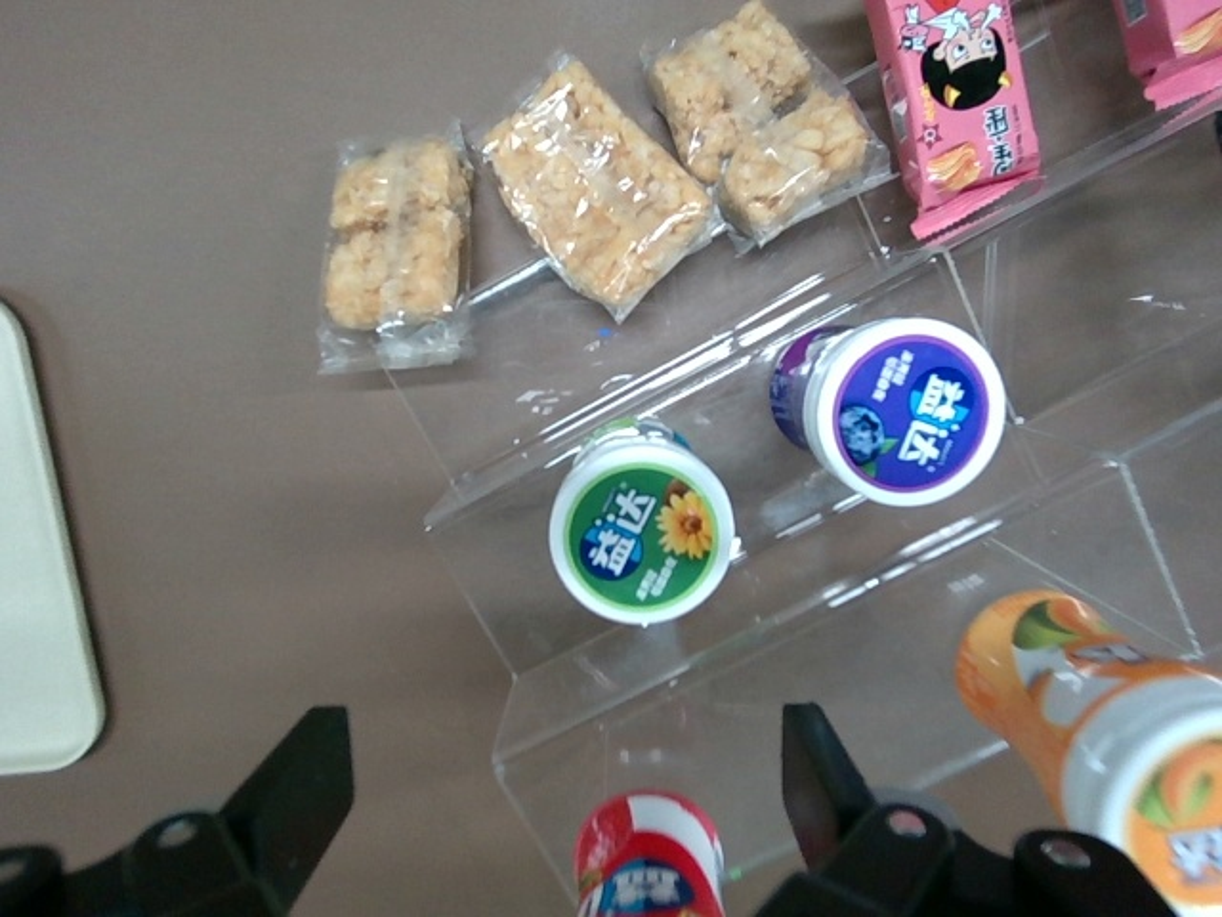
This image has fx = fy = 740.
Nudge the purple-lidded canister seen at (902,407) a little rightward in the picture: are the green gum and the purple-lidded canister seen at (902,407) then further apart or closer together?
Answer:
further apart
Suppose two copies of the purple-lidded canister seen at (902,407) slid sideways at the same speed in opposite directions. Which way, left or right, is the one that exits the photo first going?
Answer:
right
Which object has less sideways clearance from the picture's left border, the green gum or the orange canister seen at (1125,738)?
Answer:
the green gum
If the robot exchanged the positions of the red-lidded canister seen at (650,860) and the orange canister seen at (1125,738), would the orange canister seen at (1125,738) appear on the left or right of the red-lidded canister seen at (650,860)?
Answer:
left
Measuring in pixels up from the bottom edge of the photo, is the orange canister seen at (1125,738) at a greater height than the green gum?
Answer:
no
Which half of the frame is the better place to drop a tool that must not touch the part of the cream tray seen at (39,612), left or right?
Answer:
right
